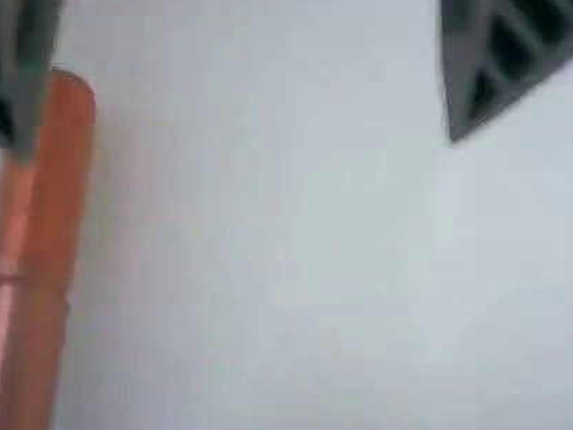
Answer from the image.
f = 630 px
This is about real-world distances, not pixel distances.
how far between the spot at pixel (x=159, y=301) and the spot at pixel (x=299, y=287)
4.2 cm
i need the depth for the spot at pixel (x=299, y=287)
18.7 cm
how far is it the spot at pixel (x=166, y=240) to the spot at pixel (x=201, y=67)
4.9 cm
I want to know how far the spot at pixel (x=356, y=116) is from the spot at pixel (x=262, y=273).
5.2 cm
